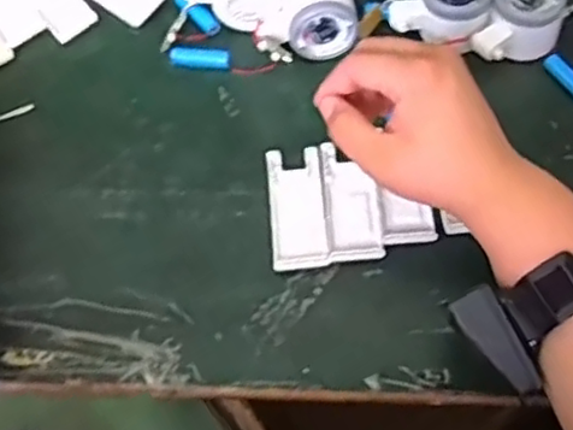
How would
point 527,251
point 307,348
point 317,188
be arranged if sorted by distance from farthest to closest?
1. point 317,188
2. point 307,348
3. point 527,251

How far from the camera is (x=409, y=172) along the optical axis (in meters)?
0.453

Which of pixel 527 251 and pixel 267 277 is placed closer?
pixel 527 251

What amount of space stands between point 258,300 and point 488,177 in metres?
0.184

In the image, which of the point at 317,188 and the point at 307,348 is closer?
the point at 307,348

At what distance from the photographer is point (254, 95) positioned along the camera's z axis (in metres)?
0.630

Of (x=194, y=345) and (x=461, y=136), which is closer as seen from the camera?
(x=461, y=136)

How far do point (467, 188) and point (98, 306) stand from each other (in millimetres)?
268

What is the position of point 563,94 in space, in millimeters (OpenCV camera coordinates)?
(227, -98, 594)

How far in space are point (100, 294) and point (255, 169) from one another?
0.486 ft

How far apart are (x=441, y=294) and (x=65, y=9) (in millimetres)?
423

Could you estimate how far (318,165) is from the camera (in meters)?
0.580

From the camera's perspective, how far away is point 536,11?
1.939 feet

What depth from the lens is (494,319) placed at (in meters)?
0.443

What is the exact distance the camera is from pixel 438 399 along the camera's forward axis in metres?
0.478

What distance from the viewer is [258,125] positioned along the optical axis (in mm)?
618

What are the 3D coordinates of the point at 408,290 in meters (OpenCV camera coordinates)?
(0.086, 0.053, 0.520)

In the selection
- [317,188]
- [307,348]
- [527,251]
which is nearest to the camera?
[527,251]

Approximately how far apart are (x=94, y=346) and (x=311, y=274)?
0.153 meters

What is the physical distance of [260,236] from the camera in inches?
21.93

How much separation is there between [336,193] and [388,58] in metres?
0.140

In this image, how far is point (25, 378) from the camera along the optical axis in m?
0.520

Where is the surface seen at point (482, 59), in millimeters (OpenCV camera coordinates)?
(160, -127, 602)
